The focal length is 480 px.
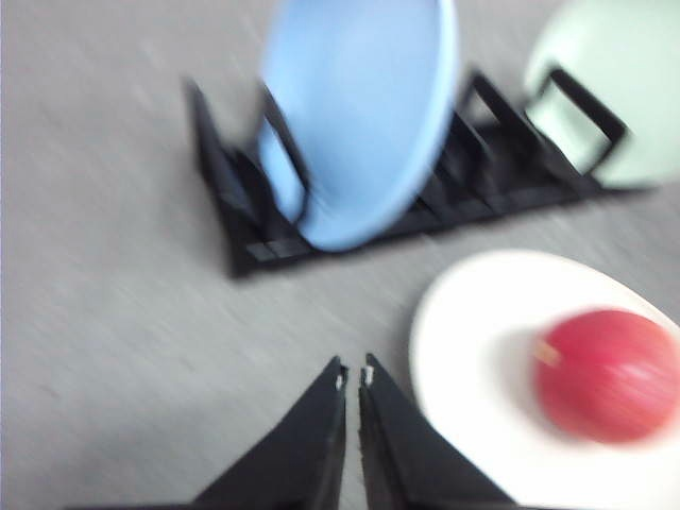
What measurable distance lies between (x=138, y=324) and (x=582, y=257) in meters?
0.346

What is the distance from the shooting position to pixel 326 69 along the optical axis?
0.371m

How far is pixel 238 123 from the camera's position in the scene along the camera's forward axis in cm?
45.5

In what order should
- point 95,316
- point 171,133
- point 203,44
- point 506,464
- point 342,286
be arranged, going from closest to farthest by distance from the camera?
point 506,464
point 95,316
point 342,286
point 171,133
point 203,44

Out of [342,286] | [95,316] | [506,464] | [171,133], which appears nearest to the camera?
[506,464]

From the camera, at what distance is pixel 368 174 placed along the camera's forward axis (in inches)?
12.85

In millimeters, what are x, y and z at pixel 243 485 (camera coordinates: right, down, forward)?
(-16, 34, 72)

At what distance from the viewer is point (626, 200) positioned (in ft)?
1.526

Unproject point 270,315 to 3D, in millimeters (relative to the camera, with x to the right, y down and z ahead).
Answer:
(-56, 41, 326)

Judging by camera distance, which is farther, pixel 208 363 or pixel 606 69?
pixel 606 69

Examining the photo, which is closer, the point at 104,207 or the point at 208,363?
the point at 208,363

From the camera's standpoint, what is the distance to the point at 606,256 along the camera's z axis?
0.412 metres

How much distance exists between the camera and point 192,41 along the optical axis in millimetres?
533

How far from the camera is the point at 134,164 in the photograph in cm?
39.9

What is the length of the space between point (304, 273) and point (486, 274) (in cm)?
13.2

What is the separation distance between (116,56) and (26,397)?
36.4 centimetres

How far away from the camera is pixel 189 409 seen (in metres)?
0.278

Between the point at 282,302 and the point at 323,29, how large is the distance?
208 millimetres

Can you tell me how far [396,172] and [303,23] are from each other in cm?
17.0

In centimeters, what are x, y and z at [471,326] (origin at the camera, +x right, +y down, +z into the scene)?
(8.1, 5.0, 33.4)

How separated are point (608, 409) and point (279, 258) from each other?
0.215 meters

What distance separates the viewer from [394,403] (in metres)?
0.099

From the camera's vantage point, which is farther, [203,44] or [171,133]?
[203,44]
